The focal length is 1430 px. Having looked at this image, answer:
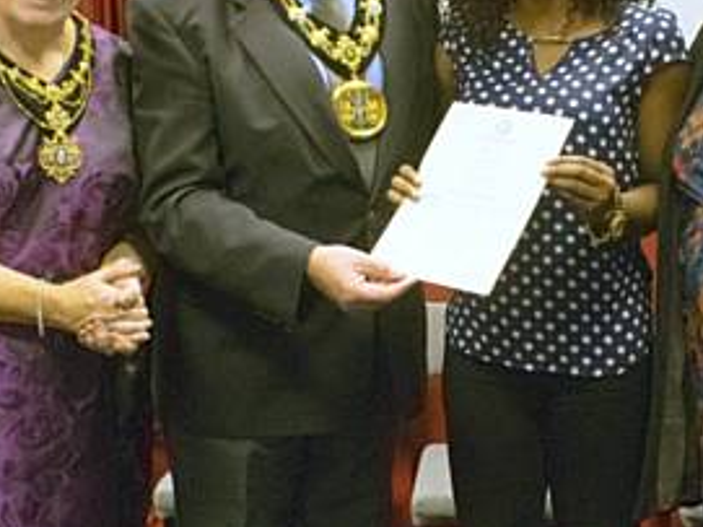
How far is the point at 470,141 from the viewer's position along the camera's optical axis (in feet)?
7.29

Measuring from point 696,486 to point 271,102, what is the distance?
918 mm

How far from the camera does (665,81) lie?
2.36 meters

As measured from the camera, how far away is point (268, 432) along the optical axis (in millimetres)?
2289

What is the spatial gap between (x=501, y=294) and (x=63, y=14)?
2.72 ft

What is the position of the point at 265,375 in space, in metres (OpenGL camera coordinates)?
(-0.14, -0.18, -2.28)

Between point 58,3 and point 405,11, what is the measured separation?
22.1 inches

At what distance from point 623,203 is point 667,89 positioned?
22 centimetres

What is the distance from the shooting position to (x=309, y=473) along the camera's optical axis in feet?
7.77

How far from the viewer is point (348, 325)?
2.30 m

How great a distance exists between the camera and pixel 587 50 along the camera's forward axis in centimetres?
234

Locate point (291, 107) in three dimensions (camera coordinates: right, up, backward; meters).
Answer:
(-0.09, 0.24, -2.23)

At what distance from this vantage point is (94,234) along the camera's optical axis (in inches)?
89.5

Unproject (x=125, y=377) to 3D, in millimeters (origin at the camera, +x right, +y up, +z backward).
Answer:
(-373, -188, -2396)

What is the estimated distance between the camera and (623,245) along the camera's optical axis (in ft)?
7.72

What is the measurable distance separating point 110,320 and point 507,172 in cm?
64

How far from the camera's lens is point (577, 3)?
2.36m

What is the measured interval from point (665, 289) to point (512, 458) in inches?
14.8
